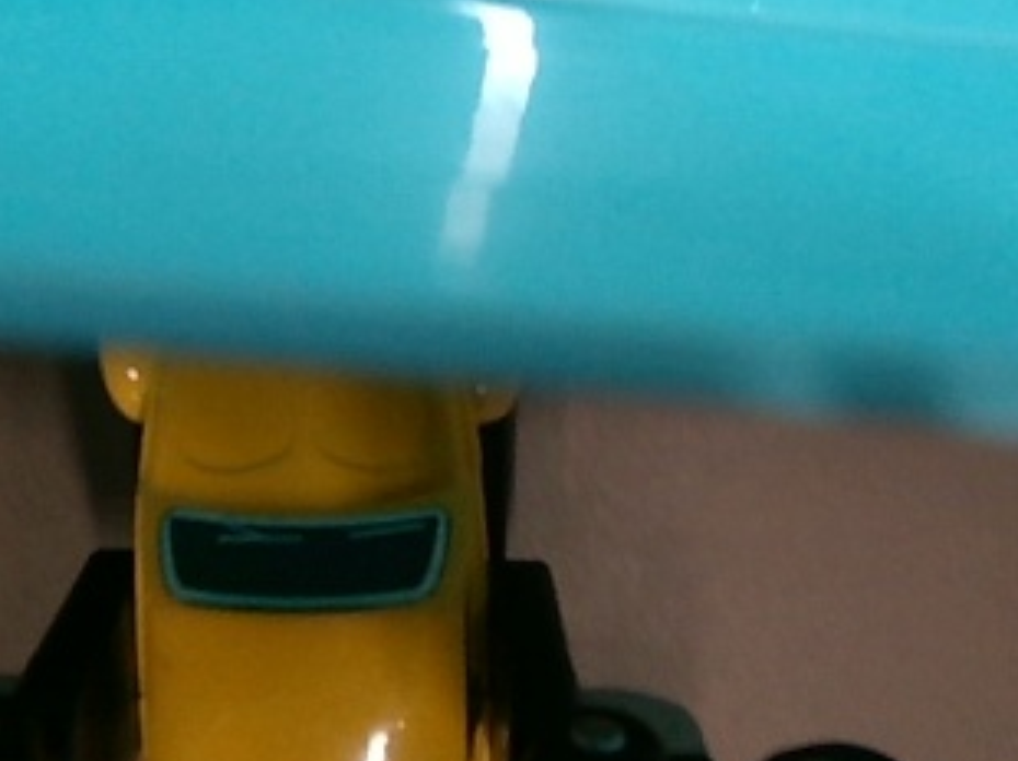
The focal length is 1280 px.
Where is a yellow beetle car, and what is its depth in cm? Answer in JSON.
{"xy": [316, 756], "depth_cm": 13.2}
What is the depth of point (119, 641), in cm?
14.2
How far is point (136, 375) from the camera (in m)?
0.146
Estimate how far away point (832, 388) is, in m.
0.168
